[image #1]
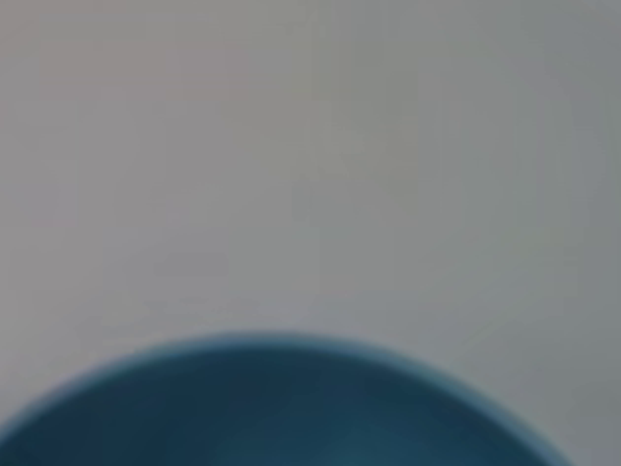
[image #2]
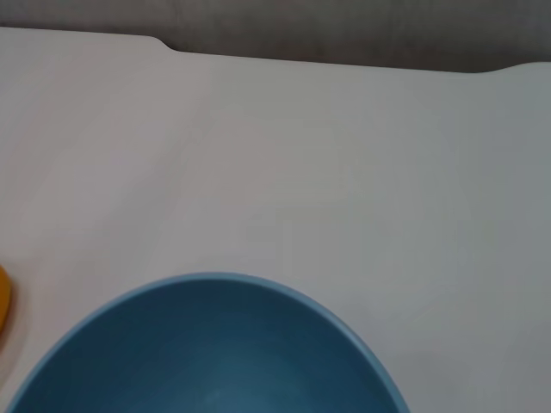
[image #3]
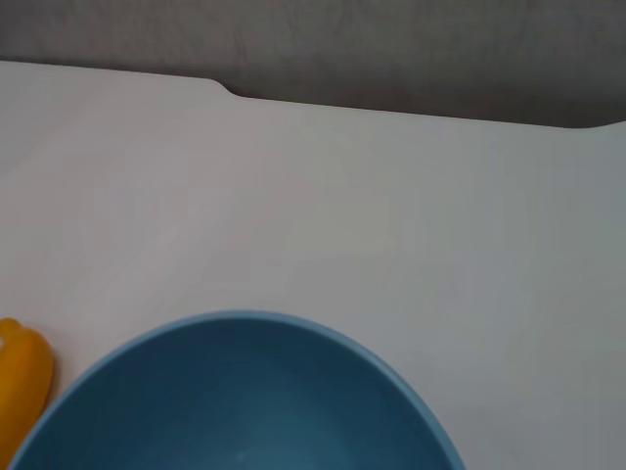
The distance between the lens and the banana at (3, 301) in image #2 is 36.1 cm.
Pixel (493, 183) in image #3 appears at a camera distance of 43.0 cm.
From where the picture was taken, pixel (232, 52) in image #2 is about 58.8 cm away.
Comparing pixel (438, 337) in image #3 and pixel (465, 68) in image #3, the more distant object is pixel (465, 68) in image #3.
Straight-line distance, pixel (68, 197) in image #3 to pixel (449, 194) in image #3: 33.0 cm.
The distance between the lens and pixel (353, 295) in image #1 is 30.7 cm.
